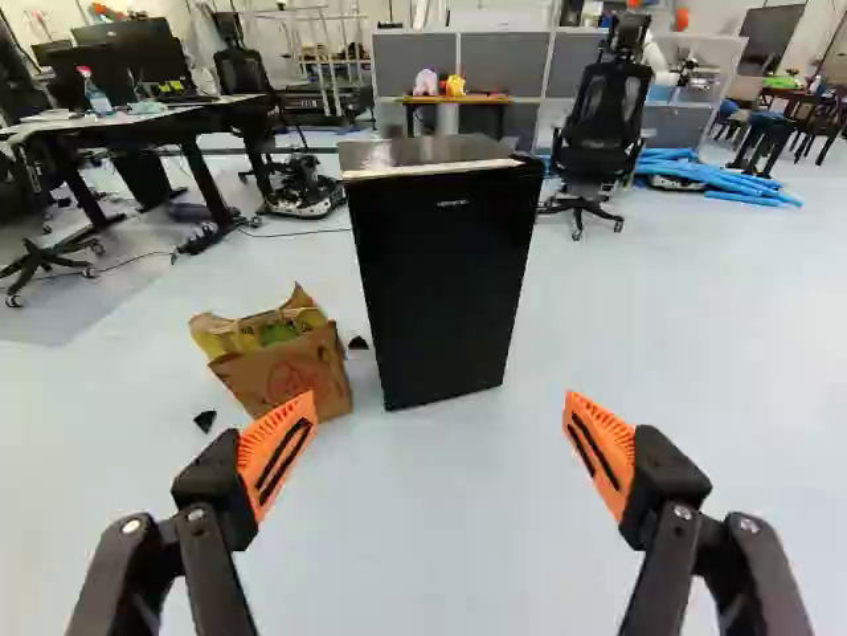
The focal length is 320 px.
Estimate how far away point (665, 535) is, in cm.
9.7
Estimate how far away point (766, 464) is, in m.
0.980
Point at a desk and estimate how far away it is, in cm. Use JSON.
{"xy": [133, 119], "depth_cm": 142.9}
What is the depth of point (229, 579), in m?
0.086
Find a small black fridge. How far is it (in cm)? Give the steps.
Position in the image: (442, 272)
Opposite edges: (360, 278), (528, 253)
Size in pixels = √((528 − 360)² + (278 − 253)²) = 170 px
Real size ≈ 45.1 cm
Distance from the camera = focal length × real size / size in pixels = 320 × 45.1 / 170 = 84.9 cm
